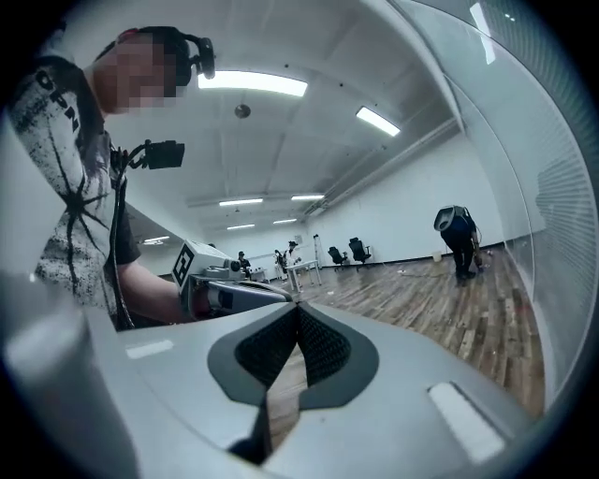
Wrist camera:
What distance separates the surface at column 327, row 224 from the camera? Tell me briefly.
The distance between the lens and the surface at column 327, row 224 is 669.6cm.
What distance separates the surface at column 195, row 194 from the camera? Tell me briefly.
The distance between the lens and the surface at column 195, row 194 is 387.6cm.
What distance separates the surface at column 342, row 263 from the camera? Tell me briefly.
The distance between the lens and the surface at column 342, row 263 is 590.4cm.
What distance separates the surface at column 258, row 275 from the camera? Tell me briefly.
The distance between the lens and the surface at column 258, row 275 is 596.8cm.
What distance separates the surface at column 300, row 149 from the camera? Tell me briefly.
The distance between the lens and the surface at column 300, row 149 is 345.8cm.
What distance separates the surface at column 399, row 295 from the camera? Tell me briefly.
The distance between the lens and the surface at column 399, row 295 is 190.3cm.
